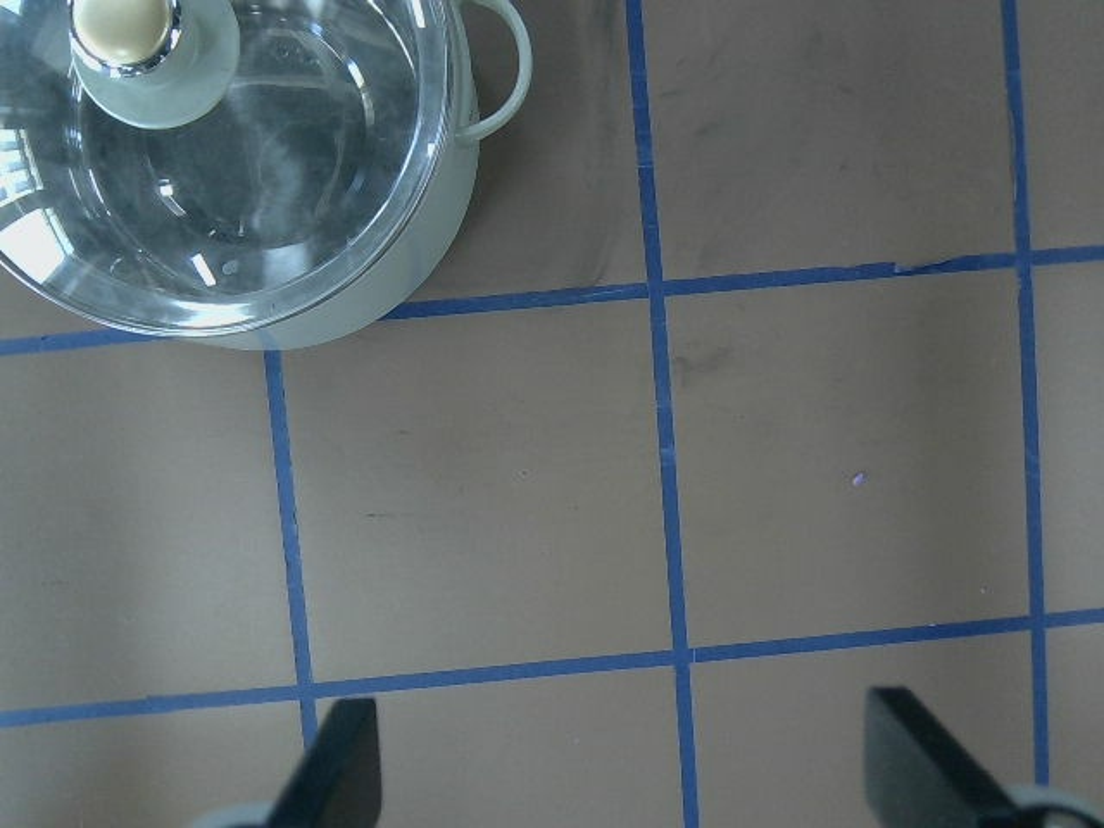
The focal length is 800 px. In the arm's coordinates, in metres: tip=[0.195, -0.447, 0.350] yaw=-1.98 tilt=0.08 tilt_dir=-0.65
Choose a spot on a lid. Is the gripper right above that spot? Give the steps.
Lid: at (278, 163)
Going straight down, the gripper lands at: (567, 496)
Error right in the picture ≈ -0.158 m
Error up in the picture ≈ 0.195 m
Picture right, in the arm's axes = (cos(yaw), sin(yaw)) = (cos(-1.98), sin(-1.98)) = (-0.398, -0.917)
Picture up, in the arm's axes = (-sin(yaw), cos(yaw)) = (0.917, -0.398)
Move = error right × picture right + error up × picture up = -0.158 × (-0.398, -0.917) + 0.195 × (0.917, -0.398) = (0.242, 0.067) m
Goal = tip + move = (0.195, -0.447) + (0.242, 0.067) = (0.437, -0.380) m
Distance to move = √(0.242² + 0.067²) = 0.251 m
Lined up (within 0.02 m)? 0.251 ≥ 0.02, so no
